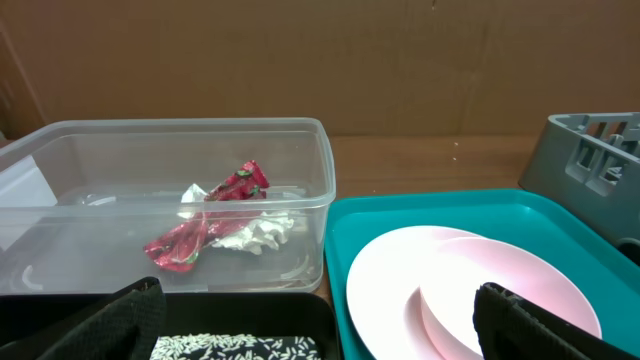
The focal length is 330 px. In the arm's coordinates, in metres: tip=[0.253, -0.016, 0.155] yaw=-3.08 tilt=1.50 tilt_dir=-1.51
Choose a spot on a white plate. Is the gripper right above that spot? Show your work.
White plate: at (451, 290)
Going straight down, the gripper lands: below the picture
Gap right in the picture ≈ 0.122 m
Gap up in the picture ≈ 0.135 m
Picture right, in the arm's axes = (cos(yaw), sin(yaw)) = (cos(-3.08), sin(-3.08)) = (-0.998, -0.062)
Picture up, in the arm's axes = (-sin(yaw), cos(yaw)) = (0.062, -0.998)
Move = gap right × picture right + gap up × picture up = 0.122 × (-0.998, -0.062) + 0.135 × (0.062, -0.998) = (-0.113, -0.142) m
Target = tip + move = (0.253, -0.016) + (-0.113, -0.142) = (0.140, -0.158) m
Length of the move = √((-0.113)² + (-0.142)²) = 0.181 m
Lined up (within 0.02 m)? 0.181 ≥ 0.02, so no
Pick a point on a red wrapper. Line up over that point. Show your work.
Red wrapper: at (216, 216)
Going straight down, the gripper lands: below the picture
Gap right in the picture ≈ -0.075 m
Gap up in the picture ≈ 0.131 m
Picture right, in the arm's axes = (cos(yaw), sin(yaw)) = (cos(-3.08), sin(-3.08)) = (-0.998, -0.062)
Picture up, in the arm's axes = (-sin(yaw), cos(yaw)) = (0.062, -0.998)
Move = gap right × picture right + gap up × picture up = -0.075 × (-0.998, -0.062) + 0.131 × (0.062, -0.998) = (0.083, -0.126) m
Target = tip + move = (0.253, -0.016) + (0.083, -0.126) = (0.336, -0.142) m
Length of the move = √(0.083² + (-0.126)²) = 0.151 m
Lined up before moving (within 0.02 m)? 0.151 ≥ 0.02, so no
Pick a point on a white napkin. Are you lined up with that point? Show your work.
White napkin: at (258, 233)
Going straight down, the gripper lands: below the picture
Gap right in the picture ≈ -0.048 m
Gap up in the picture ≈ 0.145 m
Picture right, in the arm's axes = (cos(yaw), sin(yaw)) = (cos(-3.08), sin(-3.08)) = (-0.998, -0.062)
Picture up, in the arm's axes = (-sin(yaw), cos(yaw)) = (0.062, -0.998)
Move = gap right × picture right + gap up × picture up = -0.048 × (-0.998, -0.062) + 0.145 × (0.062, -0.998) = (0.057, -0.142) m
Target = tip + move = (0.253, -0.016) + (0.057, -0.142) = (0.310, -0.158) m
Length of the move = √(0.057² + (-0.142)²) = 0.153 m
Lined up (within 0.02 m)? 0.153 ≥ 0.02, so no
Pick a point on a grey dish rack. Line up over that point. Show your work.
Grey dish rack: at (595, 150)
Going straight down, the gripper lands: below the picture
Gap right in the picture ≈ 0.319 m
Gap up in the picture ≈ 0.273 m
Picture right, in the arm's axes = (cos(yaw), sin(yaw)) = (cos(-3.08), sin(-3.08)) = (-0.998, -0.062)
Picture up, in the arm's axes = (-sin(yaw), cos(yaw)) = (0.062, -0.998)
Move = gap right × picture right + gap up × picture up = 0.319 × (-0.998, -0.062) + 0.273 × (0.062, -0.998) = (-0.301, -0.292) m
Target = tip + move = (0.253, -0.016) + (-0.301, -0.292) = (-0.048, -0.308) m
Length of the move = √((-0.301)² + (-0.292)²) = 0.419 m
Lined up before moving (within 0.02 m)? 0.419 ≥ 0.02, so no
